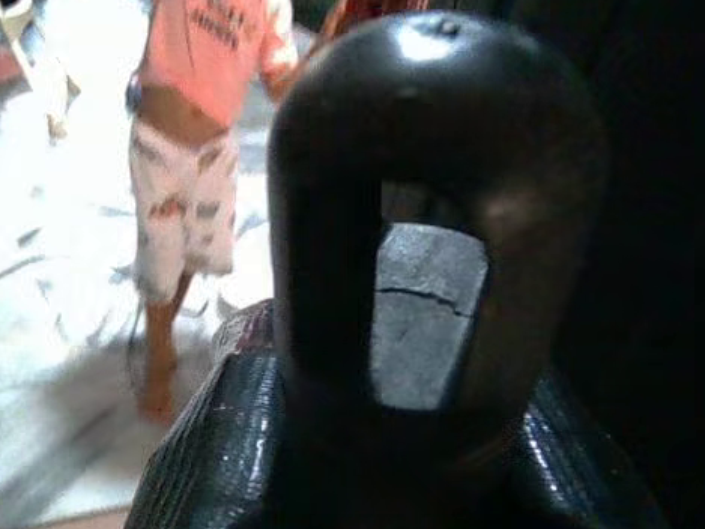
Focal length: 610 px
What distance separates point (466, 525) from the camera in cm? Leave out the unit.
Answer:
6.1
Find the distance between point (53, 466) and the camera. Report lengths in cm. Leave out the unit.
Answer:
101.2
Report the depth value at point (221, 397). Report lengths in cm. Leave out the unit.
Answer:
6.3
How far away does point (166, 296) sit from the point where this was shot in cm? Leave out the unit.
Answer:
111.2
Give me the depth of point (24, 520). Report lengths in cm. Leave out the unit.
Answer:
91.9
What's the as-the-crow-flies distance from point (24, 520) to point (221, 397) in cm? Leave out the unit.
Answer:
107.0
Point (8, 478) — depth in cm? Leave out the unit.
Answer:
97.0
